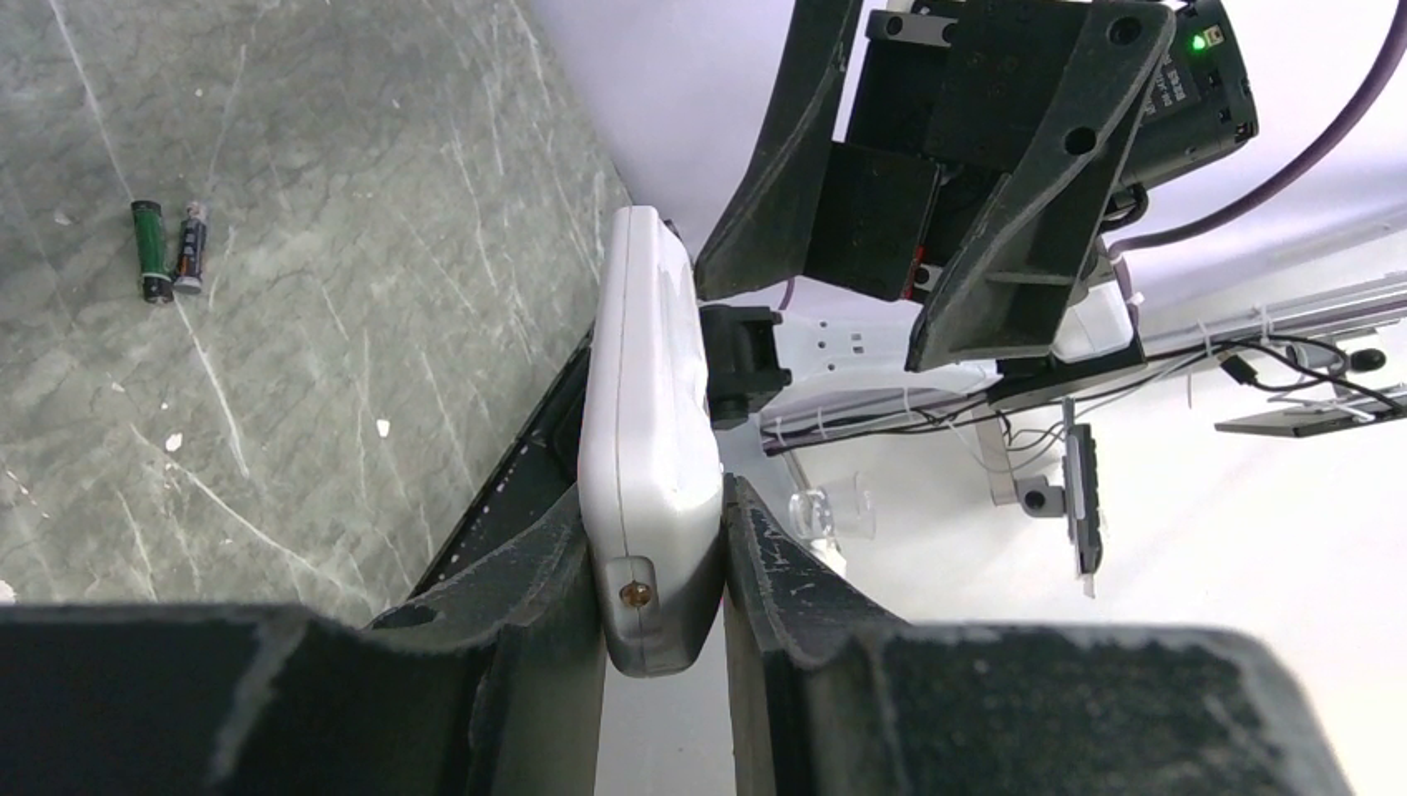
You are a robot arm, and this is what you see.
Input: What depth does the camera see the remote at? Roughly is fine.
Output: 4 inches
Input: Determine whether the remote is narrower than 0.3 inches. Write 1 for yes and 0 for no.
Output: 0
